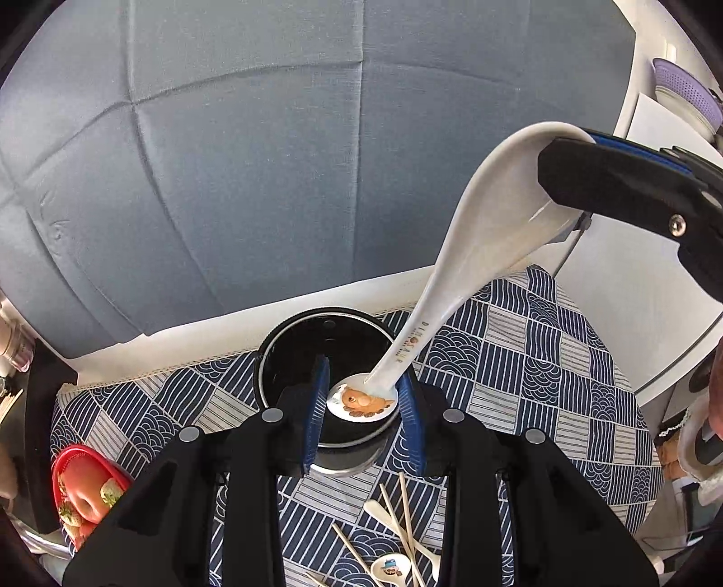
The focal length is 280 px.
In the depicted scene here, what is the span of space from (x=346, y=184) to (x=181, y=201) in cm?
17.6

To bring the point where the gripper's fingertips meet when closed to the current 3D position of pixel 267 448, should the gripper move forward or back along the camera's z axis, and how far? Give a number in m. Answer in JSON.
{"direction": "back", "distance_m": 0.063}

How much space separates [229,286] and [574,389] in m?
0.535

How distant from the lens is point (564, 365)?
354 mm

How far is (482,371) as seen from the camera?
350mm

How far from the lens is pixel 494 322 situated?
406mm

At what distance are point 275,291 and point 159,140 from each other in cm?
25.4

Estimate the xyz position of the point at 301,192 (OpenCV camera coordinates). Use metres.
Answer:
(-0.062, -0.107, 0.273)

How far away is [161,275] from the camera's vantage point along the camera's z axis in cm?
27.6

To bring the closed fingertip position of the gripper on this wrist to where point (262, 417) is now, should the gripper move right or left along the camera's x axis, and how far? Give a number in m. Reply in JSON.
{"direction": "left", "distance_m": 0.031}

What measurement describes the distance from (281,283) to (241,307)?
0.073 meters

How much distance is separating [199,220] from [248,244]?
67mm

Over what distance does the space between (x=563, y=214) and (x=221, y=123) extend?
0.827 ft

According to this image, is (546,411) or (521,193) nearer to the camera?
(521,193)

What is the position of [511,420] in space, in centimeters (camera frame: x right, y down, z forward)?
(20.0, 16.7, 30.1)

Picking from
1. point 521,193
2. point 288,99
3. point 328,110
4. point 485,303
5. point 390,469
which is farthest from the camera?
point 485,303

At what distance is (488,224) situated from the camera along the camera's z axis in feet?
0.264

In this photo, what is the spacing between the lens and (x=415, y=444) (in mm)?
79

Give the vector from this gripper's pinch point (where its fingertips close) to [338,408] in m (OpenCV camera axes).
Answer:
(-0.009, 0.016, -0.016)

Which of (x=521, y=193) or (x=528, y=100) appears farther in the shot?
(x=528, y=100)

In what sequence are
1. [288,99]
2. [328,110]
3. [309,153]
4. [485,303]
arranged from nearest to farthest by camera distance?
[288,99]
[328,110]
[309,153]
[485,303]

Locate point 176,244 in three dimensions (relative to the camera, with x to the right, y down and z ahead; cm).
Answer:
(-20.4, -5.4, 25.7)

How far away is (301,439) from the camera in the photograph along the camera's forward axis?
75 mm

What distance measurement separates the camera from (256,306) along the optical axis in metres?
0.387

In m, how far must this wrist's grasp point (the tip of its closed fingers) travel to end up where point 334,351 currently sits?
0.104

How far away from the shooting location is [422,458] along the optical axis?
7.0 centimetres

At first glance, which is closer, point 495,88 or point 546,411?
point 495,88
